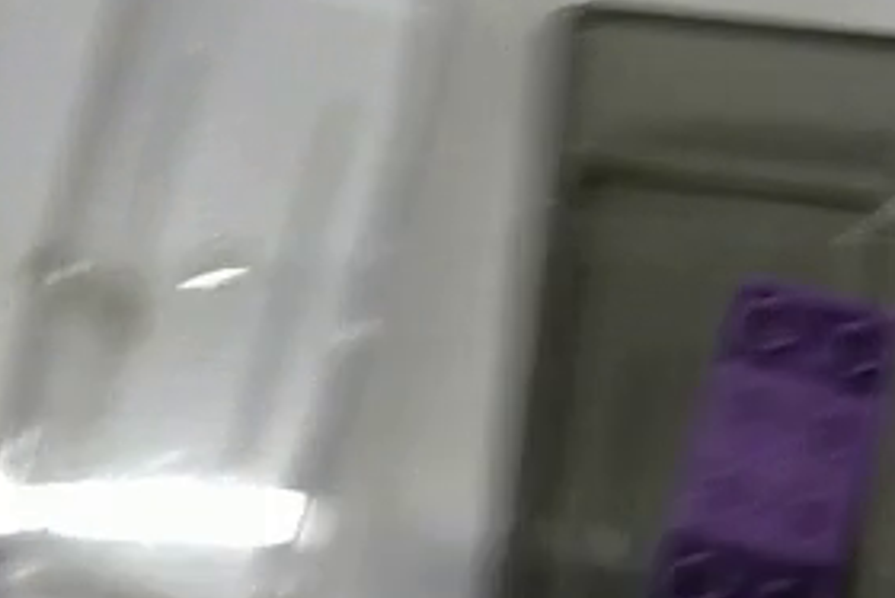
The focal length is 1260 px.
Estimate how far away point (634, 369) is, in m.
0.244
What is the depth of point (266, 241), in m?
0.249
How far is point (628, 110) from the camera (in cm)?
20.4
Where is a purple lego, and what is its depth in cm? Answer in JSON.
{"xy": [762, 522], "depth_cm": 19.9}
